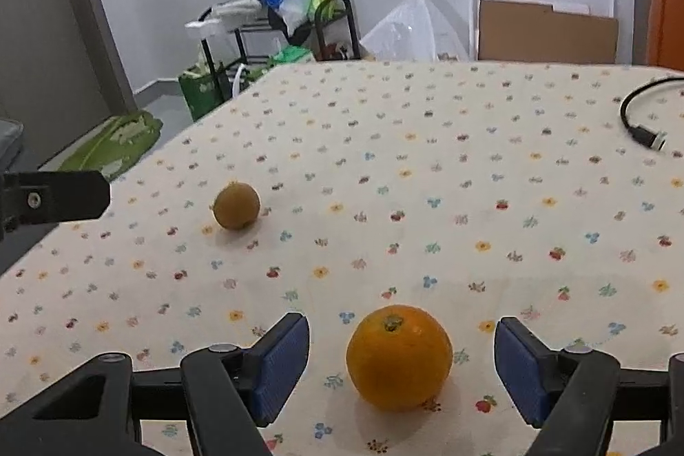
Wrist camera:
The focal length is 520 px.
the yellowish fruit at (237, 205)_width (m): 0.029
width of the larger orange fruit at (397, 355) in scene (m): 0.039
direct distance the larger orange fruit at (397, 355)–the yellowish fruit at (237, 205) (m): 0.154
